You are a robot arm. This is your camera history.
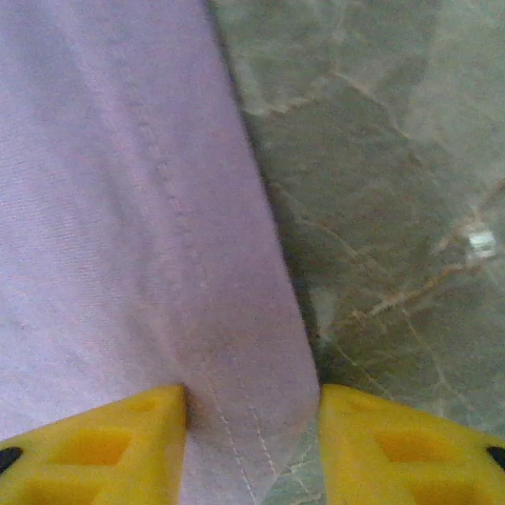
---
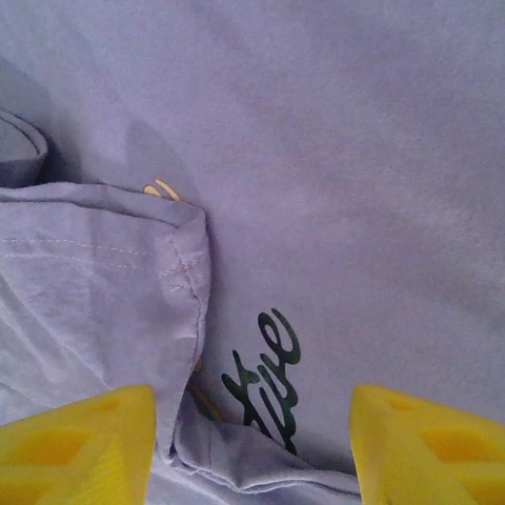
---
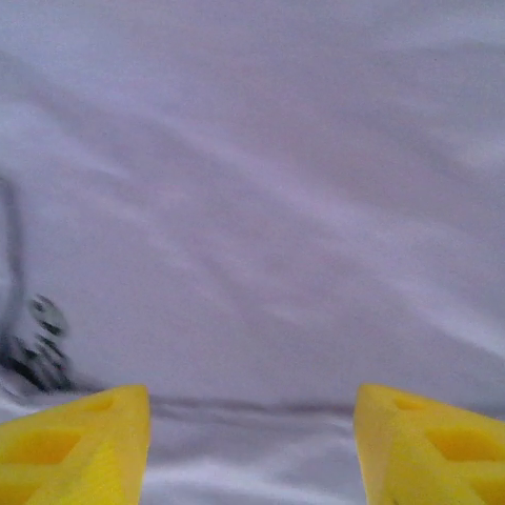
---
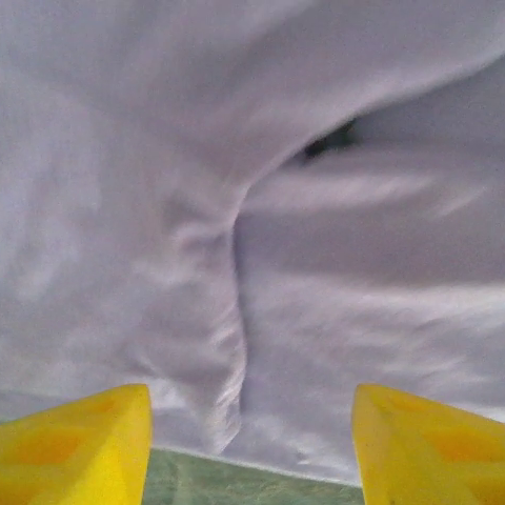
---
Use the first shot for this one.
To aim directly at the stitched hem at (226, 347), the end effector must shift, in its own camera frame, up.
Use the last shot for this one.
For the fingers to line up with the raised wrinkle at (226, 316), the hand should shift 0.9 cm left.
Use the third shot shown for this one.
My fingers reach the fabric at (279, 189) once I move 1.1 cm right, 2.2 cm up and 8.8 cm forward.
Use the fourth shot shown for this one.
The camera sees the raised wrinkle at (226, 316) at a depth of 14.4 cm.
